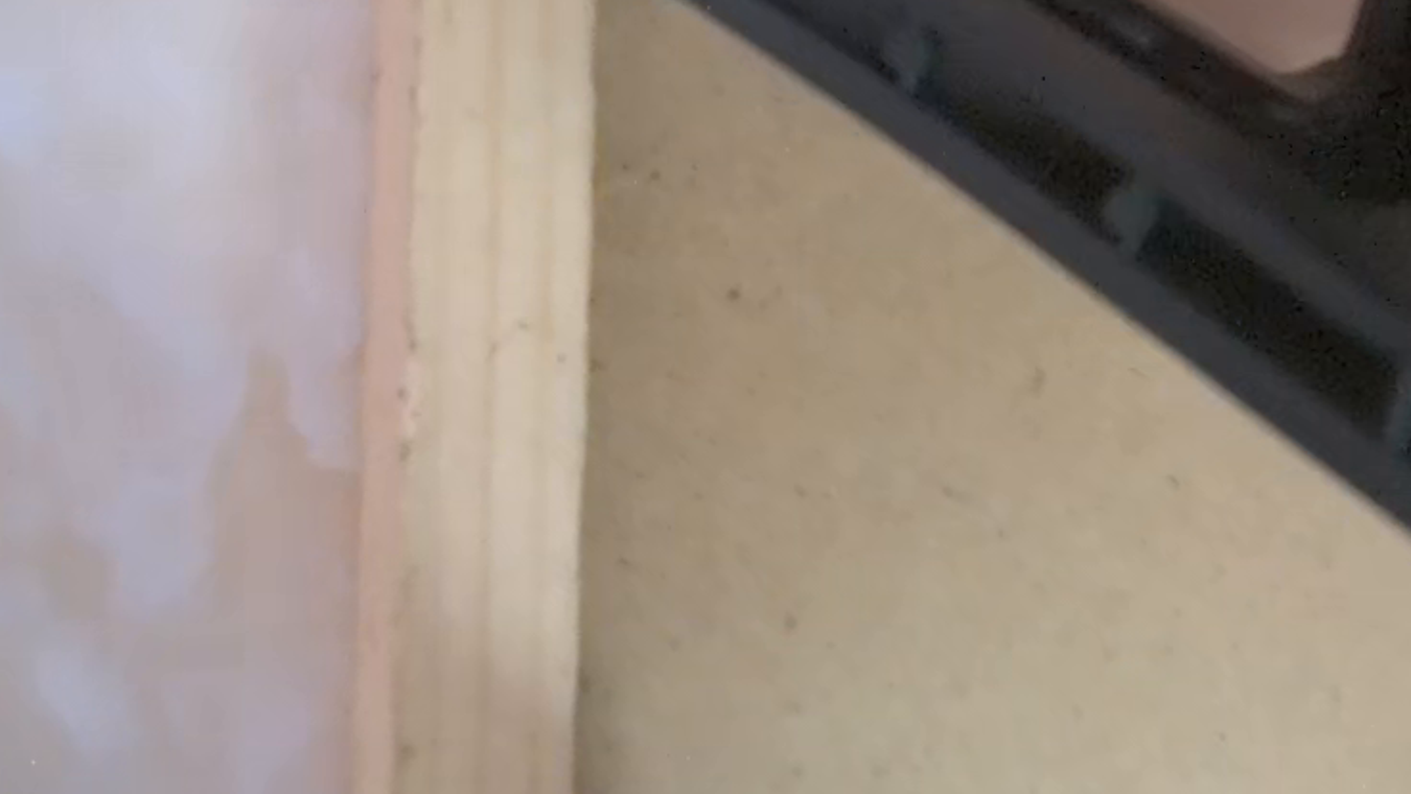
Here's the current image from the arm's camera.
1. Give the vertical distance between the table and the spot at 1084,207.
Its height is 0.054 m.
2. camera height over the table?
The camera is at 0.113 m.
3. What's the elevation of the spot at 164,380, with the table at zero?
It's 0.000 m up.
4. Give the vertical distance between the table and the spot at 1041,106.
It's 0.052 m up.
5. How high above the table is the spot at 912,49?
Its height is 0.048 m.
